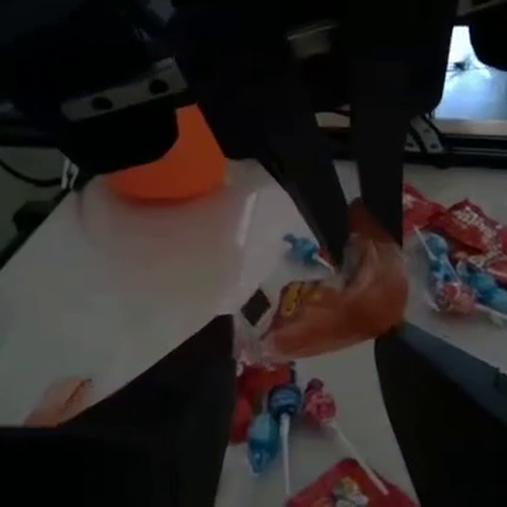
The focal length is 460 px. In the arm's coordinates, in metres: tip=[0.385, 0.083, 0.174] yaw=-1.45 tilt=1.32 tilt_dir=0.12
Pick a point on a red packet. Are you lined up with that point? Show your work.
Red packet: at (342, 485)
Spot straight below the gripper: (311, 334)
Offset right in the picture ≈ 0.027 m
Offset up in the picture ≈ 0.056 m, after correcting for the viewing angle (in raw pixels, the point is below the landing spot)
Picture right, in the arm's axes = (cos(yaw), sin(yaw)) = (cos(-1.45), sin(-1.45)) = (0.121, -0.993)
Picture up, in the arm's axes = (-sin(yaw), cos(yaw)) = (0.993, 0.121)
Move = offset right × picture right + offset up × picture up = 0.027 × (0.121, -0.993) + 0.056 × (0.993, 0.121) = (0.059, -0.020) m
Target = tip + move = (0.385, 0.083) + (0.059, -0.020) = (0.444, 0.063) m
Length of the move = √(0.059² + (-0.020)²) = 0.062 m
Lined up (within 0.02 m)? 0.062 ≥ 0.02, so no
